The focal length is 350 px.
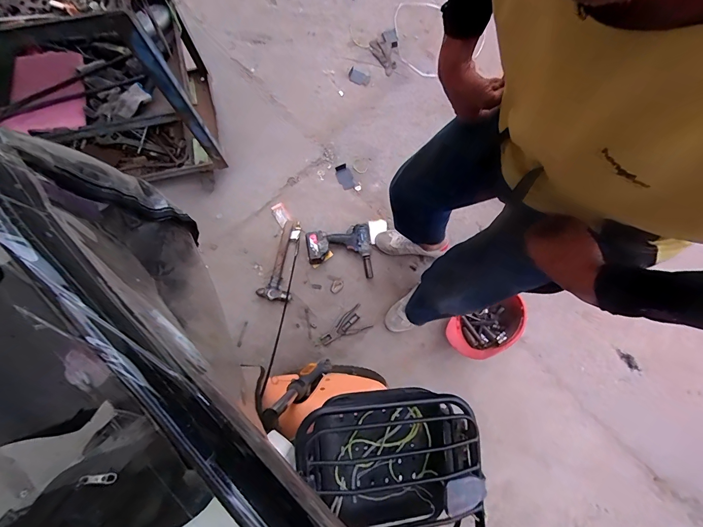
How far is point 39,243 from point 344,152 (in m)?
1.259

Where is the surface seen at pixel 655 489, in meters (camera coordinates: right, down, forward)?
(0.945, 0.704, 1.097)

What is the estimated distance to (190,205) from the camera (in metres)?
1.188

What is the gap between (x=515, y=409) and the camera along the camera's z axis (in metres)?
1.227

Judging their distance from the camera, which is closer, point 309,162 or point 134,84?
point 134,84

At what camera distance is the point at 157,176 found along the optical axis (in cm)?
114.5

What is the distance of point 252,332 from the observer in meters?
1.200

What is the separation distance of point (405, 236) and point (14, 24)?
107.1 cm

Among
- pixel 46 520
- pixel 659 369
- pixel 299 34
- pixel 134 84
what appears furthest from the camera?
pixel 299 34

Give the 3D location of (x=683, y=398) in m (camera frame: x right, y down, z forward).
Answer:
(1.125, 0.458, 1.196)

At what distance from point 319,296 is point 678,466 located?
4.193 ft

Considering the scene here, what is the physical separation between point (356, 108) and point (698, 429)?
164.2 cm

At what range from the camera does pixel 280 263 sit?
1.254 metres

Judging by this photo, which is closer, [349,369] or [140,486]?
[140,486]

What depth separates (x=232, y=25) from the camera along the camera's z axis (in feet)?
4.595

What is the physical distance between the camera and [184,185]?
1171mm

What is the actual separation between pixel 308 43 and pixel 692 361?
6.161ft

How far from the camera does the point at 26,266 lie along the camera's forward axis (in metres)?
0.182

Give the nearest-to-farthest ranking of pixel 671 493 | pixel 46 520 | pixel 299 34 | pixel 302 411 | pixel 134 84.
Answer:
pixel 46 520
pixel 302 411
pixel 134 84
pixel 671 493
pixel 299 34

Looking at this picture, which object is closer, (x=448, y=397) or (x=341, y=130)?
(x=448, y=397)

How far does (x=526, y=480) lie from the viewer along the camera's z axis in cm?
113.4

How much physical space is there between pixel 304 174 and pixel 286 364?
0.700 meters

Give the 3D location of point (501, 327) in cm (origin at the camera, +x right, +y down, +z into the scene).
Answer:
(49.4, 21.0, 116.2)
